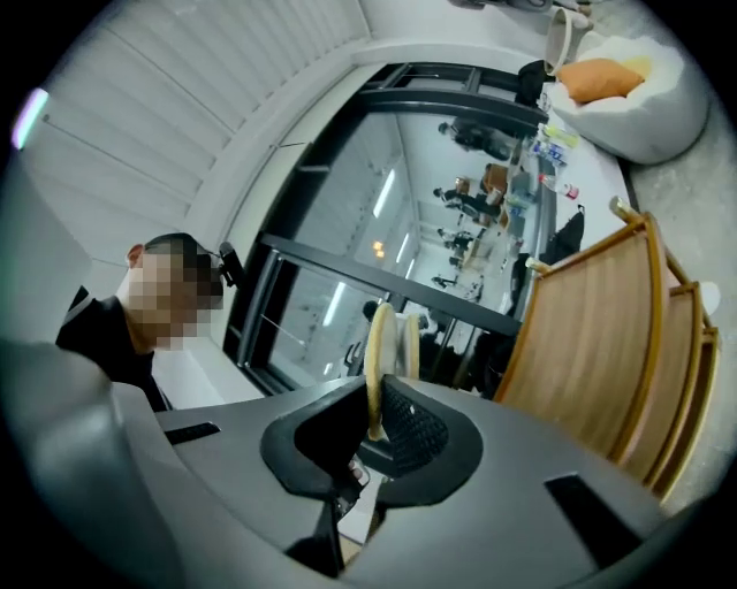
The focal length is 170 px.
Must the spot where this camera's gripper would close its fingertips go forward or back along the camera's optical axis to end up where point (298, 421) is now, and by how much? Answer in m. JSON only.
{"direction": "back", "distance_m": 0.050}

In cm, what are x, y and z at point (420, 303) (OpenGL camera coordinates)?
(19.8, -4.6, -73.7)

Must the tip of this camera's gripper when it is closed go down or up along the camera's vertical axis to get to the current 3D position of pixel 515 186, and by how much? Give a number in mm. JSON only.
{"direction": "up", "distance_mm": 847}

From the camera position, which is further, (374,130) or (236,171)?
(374,130)

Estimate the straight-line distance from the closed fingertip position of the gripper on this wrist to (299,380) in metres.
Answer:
1.267

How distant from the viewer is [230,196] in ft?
3.653

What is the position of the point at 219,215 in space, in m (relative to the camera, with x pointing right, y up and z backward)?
(-1.302, 0.644, -1.095)

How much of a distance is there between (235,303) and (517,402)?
151.9 cm

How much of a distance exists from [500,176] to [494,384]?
457.4 cm

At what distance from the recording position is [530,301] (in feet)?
1.034

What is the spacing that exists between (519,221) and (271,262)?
5.936 ft

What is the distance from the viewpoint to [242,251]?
1074 millimetres

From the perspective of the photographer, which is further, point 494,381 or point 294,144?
point 294,144

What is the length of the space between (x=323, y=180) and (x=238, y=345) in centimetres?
153.8

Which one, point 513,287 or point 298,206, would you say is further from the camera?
point 298,206

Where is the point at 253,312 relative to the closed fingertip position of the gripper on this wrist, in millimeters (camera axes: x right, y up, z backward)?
(-782, -77, -889)

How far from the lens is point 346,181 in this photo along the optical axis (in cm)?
286.0

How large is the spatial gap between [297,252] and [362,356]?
0.686 metres

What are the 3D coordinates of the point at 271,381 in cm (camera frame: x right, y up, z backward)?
(-68.7, -58.9, -97.7)

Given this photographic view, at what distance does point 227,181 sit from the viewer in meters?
1.031

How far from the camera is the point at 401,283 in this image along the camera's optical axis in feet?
2.506

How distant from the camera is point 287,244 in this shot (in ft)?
3.259

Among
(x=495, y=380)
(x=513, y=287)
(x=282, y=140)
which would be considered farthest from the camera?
(x=282, y=140)

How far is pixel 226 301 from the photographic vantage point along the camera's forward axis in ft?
3.476

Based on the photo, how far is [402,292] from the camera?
756 mm

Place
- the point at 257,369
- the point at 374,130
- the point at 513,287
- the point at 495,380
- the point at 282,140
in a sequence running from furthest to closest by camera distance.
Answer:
the point at 374,130 → the point at 282,140 → the point at 257,369 → the point at 513,287 → the point at 495,380

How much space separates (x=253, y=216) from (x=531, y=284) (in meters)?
1.822
